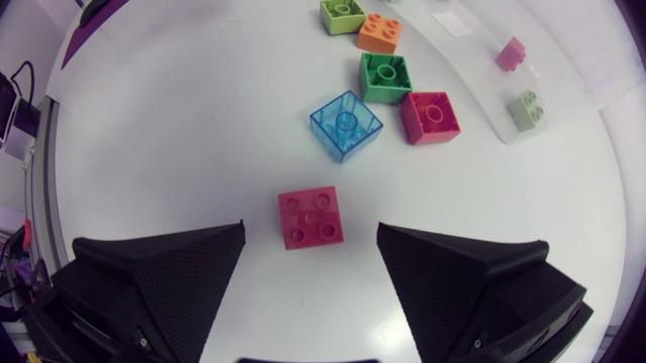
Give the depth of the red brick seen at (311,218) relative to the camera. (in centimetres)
12.0 centimetres.
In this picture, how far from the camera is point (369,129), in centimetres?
13.3 centimetres.
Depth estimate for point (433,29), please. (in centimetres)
18.2 centimetres.
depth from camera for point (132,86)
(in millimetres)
175 millimetres.
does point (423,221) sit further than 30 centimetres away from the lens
Nope.
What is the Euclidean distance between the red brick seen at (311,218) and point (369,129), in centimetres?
6.2 centimetres.
